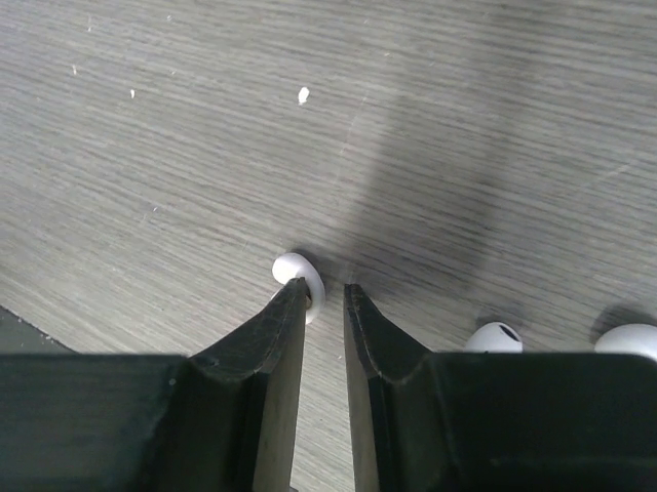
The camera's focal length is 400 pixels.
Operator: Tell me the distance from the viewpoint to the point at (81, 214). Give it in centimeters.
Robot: 20.5 cm from the camera.
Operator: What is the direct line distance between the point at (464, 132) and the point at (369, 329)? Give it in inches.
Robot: About 2.6 in.
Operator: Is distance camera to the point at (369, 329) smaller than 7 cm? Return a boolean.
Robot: False
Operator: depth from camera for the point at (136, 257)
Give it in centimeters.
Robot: Depth: 19.8 cm.
